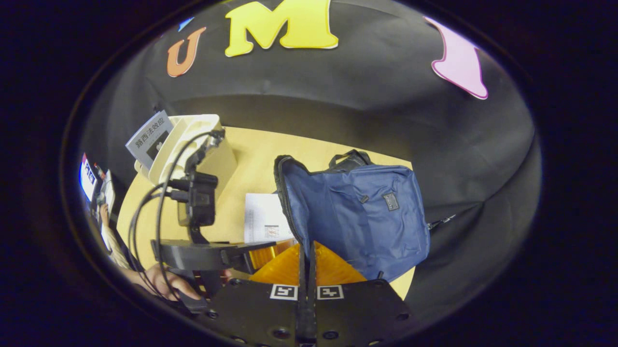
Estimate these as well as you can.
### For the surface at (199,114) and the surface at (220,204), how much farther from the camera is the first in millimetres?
146 mm.

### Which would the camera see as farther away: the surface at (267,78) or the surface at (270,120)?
I think the surface at (270,120).

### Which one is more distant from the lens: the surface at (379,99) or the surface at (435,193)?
The more distant is the surface at (435,193).

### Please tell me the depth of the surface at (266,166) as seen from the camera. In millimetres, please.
I'd estimate 492 mm.

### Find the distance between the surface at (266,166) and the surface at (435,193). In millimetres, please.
They're about 684 mm apart.

